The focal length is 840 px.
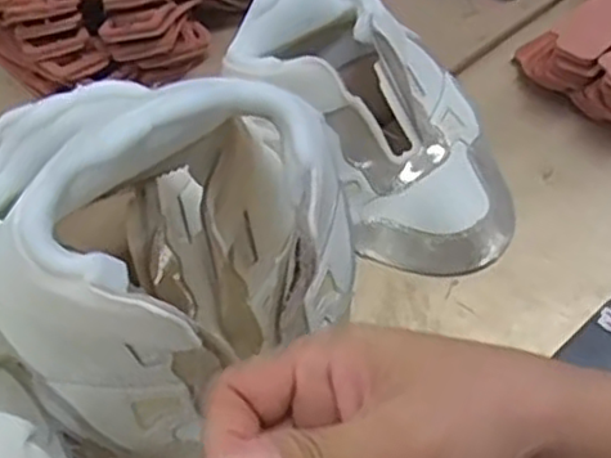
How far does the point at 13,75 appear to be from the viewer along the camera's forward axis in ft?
2.046

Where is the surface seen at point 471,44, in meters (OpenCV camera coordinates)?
(0.132, -0.146, 0.660)

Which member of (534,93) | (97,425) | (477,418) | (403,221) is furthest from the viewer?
(534,93)

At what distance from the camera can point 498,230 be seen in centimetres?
55.1

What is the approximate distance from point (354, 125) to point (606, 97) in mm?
190

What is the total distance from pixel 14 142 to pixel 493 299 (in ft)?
0.963

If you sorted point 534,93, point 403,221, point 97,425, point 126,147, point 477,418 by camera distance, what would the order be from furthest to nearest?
point 534,93, point 403,221, point 97,425, point 126,147, point 477,418

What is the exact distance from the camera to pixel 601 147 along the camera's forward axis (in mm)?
596

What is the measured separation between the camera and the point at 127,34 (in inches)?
22.87

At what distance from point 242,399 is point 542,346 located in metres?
0.298

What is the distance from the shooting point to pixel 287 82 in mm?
526

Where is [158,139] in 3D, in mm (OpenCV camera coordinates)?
(-56, -34, 327)

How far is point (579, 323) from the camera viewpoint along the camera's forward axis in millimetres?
504

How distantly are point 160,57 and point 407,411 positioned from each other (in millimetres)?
418

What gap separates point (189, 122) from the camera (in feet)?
1.083

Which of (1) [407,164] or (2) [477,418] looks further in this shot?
(1) [407,164]

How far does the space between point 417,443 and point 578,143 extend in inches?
16.61

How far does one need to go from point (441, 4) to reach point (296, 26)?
15.7cm

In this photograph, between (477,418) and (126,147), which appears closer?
(477,418)

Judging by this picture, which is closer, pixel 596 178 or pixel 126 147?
pixel 126 147

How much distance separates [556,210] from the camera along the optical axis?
563 millimetres

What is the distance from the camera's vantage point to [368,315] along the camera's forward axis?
1.681ft

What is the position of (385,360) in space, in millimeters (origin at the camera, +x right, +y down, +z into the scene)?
(24, 40, 251)
